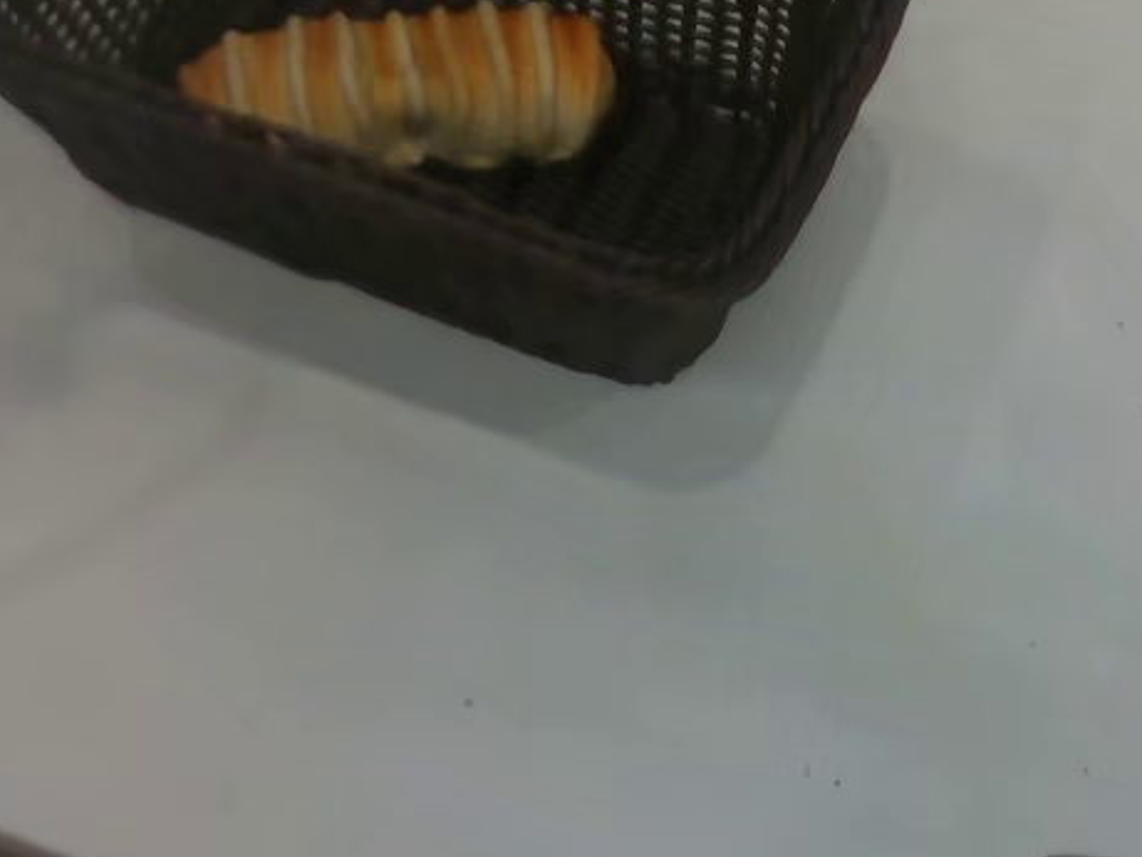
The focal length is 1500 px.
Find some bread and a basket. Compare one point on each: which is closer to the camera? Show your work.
Bread: at (397, 80), depth ~ 52.4 cm
Basket: at (600, 256), depth ~ 44.0 cm
Comparison: 44.0 < 52.4
Closer to the camera: basket
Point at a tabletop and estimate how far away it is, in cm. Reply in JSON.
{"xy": [838, 783], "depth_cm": 46.7}
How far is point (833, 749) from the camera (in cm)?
47.3
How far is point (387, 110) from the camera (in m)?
0.53
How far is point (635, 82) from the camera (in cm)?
60.2
